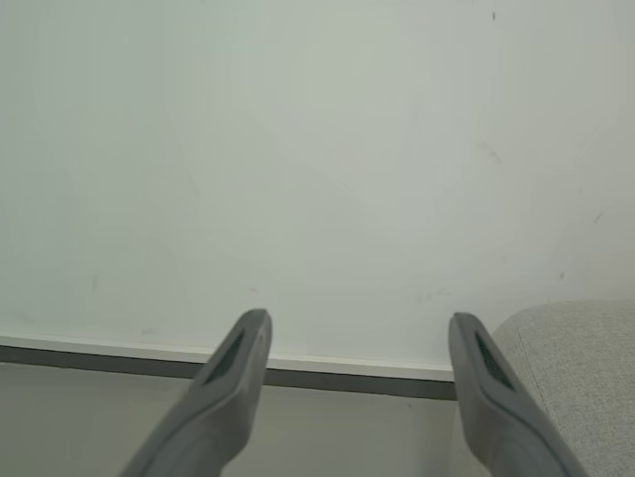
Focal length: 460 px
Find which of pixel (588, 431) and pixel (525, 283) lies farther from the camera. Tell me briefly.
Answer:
Between pixel (525, 283) and pixel (588, 431), the one that lies farther from the camera is pixel (525, 283).
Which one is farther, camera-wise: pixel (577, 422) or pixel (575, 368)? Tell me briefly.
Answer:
Between pixel (577, 422) and pixel (575, 368), the object deeper in the scene is pixel (575, 368).
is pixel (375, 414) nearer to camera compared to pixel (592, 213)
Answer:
Nope.
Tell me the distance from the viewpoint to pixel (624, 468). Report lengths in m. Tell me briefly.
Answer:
Pixel (624, 468) has a depth from the camera of 0.239 meters.
